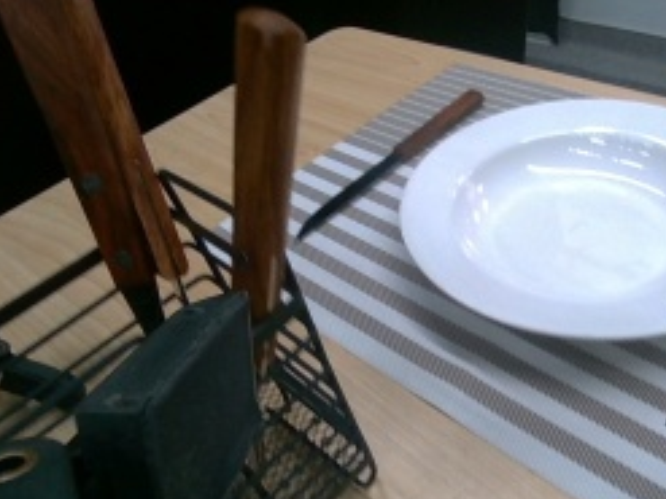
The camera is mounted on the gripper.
Prompt: Assuming x increases rightward, does the glossy white round plate @ (591, 206) have a smaller x-coordinate than the image's centre pixel?
Response: no

Prompt: If this photo were printed on thin paper and viewed from the printed side, on which side would the glossy white round plate @ (591, 206) be: left or right?
Response: right

